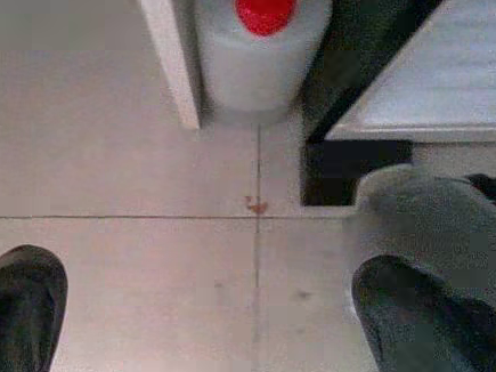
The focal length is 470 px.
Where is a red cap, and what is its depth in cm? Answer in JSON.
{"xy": [265, 1], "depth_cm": 32.0}
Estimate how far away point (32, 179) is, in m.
0.583
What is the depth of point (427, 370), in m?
0.074
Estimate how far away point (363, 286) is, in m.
0.101
